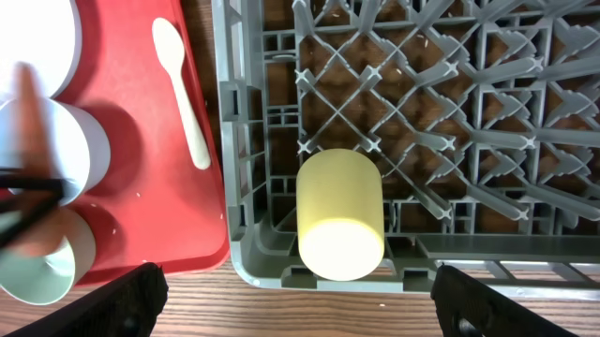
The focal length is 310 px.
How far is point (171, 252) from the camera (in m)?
0.365
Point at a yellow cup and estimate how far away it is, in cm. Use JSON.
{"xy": [339, 214], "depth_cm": 19.4}
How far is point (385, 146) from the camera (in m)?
0.306
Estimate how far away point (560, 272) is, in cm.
24.3
